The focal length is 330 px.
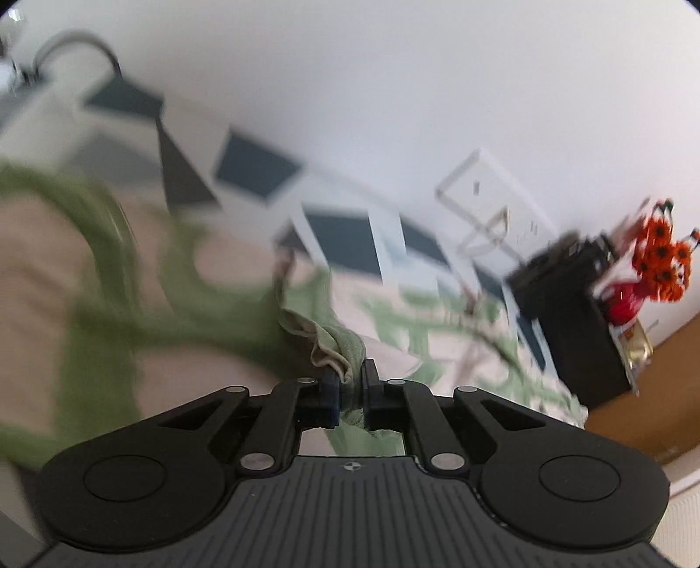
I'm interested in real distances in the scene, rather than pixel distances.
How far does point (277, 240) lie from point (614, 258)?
60.8cm

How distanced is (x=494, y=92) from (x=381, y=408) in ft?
1.382

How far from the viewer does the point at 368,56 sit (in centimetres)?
30.7

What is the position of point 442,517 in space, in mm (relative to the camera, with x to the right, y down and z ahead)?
(16, 40, 45)

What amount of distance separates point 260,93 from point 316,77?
69mm

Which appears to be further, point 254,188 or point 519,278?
point 519,278

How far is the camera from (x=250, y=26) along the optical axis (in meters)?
0.266

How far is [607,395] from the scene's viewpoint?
49.1 cm

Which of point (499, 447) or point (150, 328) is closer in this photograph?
point (499, 447)

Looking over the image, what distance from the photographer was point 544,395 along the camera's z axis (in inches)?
17.25

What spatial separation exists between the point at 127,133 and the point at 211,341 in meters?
0.226

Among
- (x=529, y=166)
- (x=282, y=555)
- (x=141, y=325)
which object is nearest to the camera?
(x=282, y=555)

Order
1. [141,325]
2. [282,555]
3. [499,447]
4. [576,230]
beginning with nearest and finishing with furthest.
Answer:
[282,555], [499,447], [141,325], [576,230]

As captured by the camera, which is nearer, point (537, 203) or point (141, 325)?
point (141, 325)

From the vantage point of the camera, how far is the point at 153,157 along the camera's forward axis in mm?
241

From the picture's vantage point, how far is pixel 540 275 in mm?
588

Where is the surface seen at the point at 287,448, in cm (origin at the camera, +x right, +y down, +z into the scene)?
(-1.4, 3.5, 6.5)

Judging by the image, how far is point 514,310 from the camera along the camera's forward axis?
59.3cm

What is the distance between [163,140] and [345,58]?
8.70 inches

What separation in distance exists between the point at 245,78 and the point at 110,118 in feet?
0.540

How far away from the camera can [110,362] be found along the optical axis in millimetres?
142

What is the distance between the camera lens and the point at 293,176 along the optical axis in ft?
1.186

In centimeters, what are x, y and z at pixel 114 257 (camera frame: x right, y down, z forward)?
(-15.7, -2.1, 17.4)
